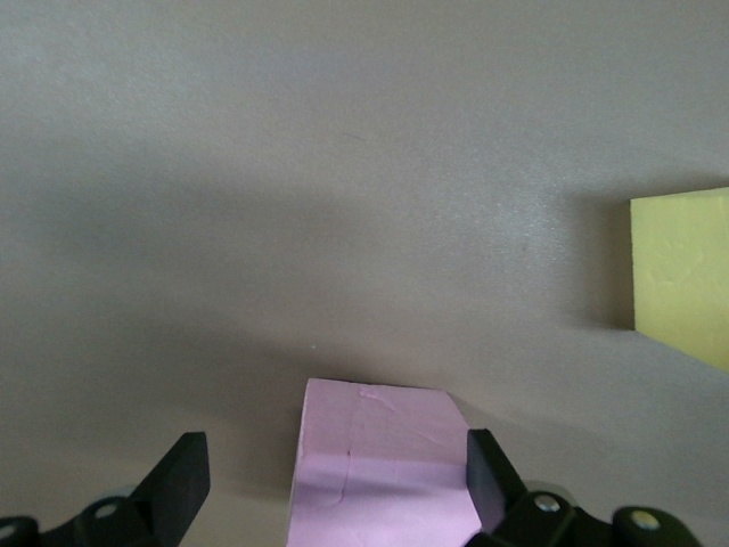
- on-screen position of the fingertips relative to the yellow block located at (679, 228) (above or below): Below.
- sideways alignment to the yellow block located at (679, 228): Right by 0.126 metres.
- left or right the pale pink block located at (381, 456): Right.
